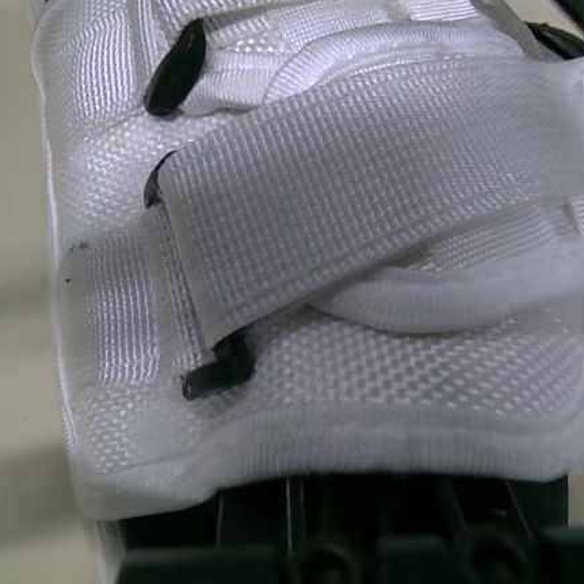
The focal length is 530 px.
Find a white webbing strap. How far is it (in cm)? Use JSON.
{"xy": [331, 180], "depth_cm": 6.3}
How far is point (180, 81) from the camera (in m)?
0.073
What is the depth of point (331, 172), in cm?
6.3
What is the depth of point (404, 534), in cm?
6.3
